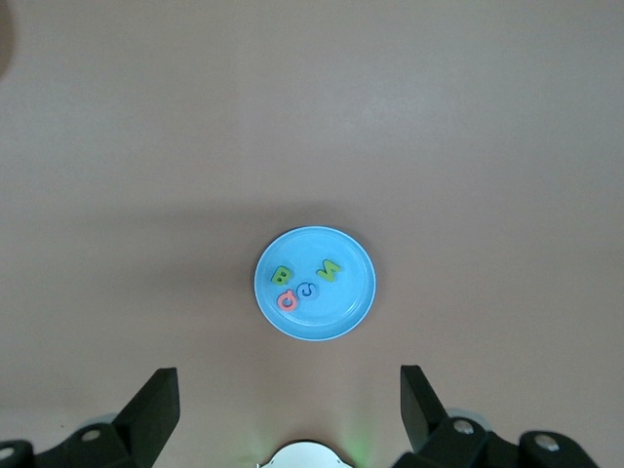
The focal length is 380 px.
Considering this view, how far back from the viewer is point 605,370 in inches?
26.53

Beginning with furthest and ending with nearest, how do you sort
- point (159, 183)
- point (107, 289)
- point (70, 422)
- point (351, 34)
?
point (70, 422)
point (107, 289)
point (159, 183)
point (351, 34)

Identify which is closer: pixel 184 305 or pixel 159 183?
pixel 159 183

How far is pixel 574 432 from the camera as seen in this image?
703 millimetres

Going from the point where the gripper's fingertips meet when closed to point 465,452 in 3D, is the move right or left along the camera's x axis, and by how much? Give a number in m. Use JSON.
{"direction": "right", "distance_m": 0.049}

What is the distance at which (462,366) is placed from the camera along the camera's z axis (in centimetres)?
67.4

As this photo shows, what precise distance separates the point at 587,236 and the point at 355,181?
15.64 inches

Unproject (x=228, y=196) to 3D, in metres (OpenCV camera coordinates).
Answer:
(-0.138, -0.063, 0.609)

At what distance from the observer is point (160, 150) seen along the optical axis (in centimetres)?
59.3

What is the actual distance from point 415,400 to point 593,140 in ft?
2.124

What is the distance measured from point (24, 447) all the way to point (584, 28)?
2.453 feet

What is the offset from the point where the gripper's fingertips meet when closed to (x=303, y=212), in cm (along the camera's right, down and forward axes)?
(-0.6, -9.8, 45.1)

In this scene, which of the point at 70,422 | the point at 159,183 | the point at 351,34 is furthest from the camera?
the point at 70,422

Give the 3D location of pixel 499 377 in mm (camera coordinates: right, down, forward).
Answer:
(336, 258, 678)

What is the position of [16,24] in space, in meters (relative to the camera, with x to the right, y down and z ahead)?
(-0.440, -0.311, 0.554)

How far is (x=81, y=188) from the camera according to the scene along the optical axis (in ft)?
1.992

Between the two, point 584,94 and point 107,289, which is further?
point 107,289

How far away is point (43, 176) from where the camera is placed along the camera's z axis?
60.3 centimetres

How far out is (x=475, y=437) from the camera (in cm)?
9.9

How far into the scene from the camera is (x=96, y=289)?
64.6cm

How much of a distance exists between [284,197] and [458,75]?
325mm

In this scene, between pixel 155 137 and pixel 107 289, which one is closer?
pixel 155 137

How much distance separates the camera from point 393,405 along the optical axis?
0.693 metres

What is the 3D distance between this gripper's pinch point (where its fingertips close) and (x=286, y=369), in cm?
54.6

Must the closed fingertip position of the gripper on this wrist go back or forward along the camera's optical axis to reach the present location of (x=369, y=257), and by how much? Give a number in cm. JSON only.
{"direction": "forward", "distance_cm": 44.2}

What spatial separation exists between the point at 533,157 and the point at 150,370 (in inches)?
29.39

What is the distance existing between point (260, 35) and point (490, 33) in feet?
1.118
